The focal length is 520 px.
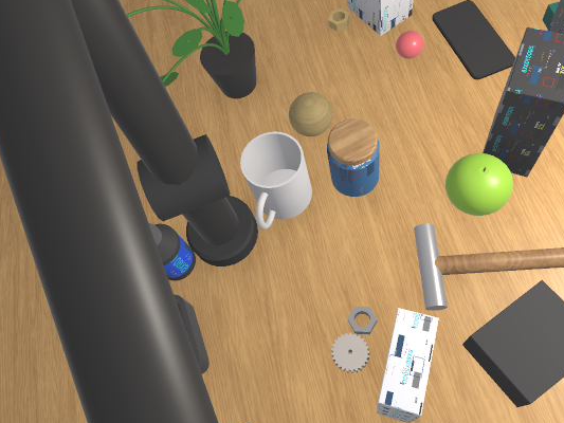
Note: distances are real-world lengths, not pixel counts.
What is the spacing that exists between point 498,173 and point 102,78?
19.18 inches

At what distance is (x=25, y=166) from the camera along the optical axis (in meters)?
0.241

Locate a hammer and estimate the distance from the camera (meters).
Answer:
(488, 262), 0.674 meters

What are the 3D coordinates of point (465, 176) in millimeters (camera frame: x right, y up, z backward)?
(233, 45, -675)

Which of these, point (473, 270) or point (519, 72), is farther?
point (473, 270)

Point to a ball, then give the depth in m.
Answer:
(410,44), 0.811 m

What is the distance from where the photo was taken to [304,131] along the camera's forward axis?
78.0cm

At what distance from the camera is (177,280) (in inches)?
29.79

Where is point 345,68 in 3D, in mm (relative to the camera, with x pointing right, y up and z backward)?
(104, 236, -859)

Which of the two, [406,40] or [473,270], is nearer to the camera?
[473,270]

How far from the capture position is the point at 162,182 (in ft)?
1.860

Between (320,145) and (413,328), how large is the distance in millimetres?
380

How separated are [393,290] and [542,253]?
0.189 metres

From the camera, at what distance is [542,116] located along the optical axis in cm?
61.2

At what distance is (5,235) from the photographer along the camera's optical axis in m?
0.834

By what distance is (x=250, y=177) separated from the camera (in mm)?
739

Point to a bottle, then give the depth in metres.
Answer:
[174,252], 0.687 metres

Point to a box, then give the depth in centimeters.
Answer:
[407, 366], 48.8 centimeters

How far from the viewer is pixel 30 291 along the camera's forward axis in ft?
2.582

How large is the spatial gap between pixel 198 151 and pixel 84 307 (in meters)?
0.351
